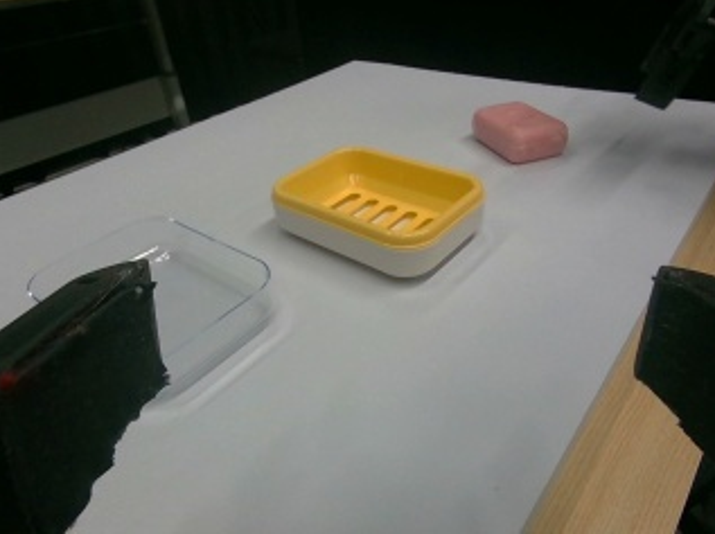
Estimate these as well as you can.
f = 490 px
**Question:** Comparing the pink soap bar with the yellow soap dish located at (377, 206), which is smaller in real life? Answer in JSON.
**Answer:** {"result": "pink soap bar"}

**Question:** Seen from the wrist camera, is moving the yellow soap dish located at (377, 206) toward the pink soap bar a move to the right or to the left? Answer in JSON.
**Answer:** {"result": "right"}

